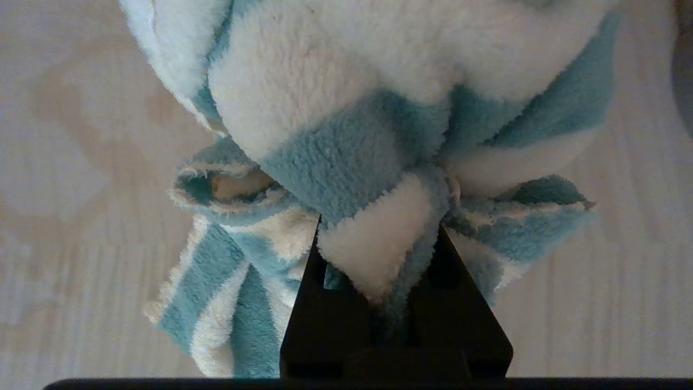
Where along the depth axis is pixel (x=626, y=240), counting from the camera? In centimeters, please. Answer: Approximately 18.4 cm.
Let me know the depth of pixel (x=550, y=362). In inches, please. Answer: Approximately 7.4 in.
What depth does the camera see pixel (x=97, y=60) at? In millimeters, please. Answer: Approximately 216 mm.
